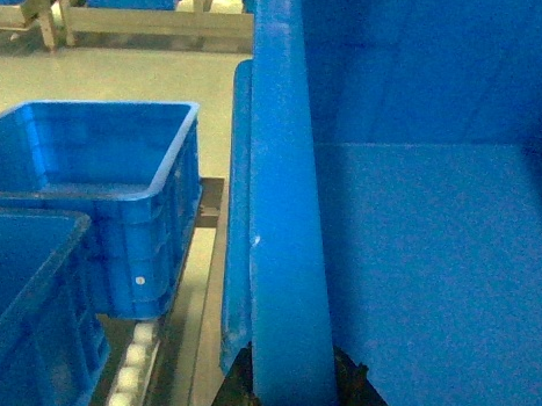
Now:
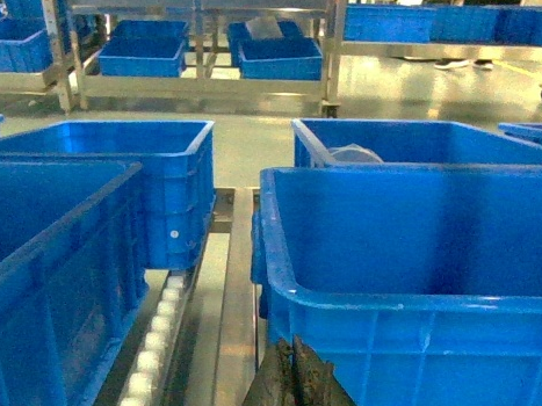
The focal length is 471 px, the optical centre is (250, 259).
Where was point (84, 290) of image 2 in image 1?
out of view
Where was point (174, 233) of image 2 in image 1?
[140, 280]
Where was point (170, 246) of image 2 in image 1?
[135, 293]
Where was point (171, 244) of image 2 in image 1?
[137, 291]
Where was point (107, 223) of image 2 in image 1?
[34, 334]
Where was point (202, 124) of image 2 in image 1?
[185, 110]
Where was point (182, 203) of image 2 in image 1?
[147, 249]
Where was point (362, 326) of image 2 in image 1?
out of view
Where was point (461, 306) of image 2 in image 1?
out of view
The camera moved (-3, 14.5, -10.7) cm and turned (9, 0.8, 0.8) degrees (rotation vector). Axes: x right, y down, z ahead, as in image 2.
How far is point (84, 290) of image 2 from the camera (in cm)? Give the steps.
Match in image 1: out of view, so can't triangulate
Depth by eye ≈ 39.7 cm
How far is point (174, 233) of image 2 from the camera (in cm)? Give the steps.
Match in image 1: (140, 280)
Lens distortion: small
Without the rotation = (140, 280) rotated by (-9, -0.8, -0.8) degrees = (132, 357)
Shift in y = 357 - 233 = 124 px
Pixels from centre = 357 - 259 = 98 px
Depth = (focal length * move down - pixels from centre * move ahead) / shift = (471 * 14.5 - 98 * (-10.7)) / 124 = (6829.5 - (-1048.6)) / 124 = 7878.1 / 124 = 63.5 cm
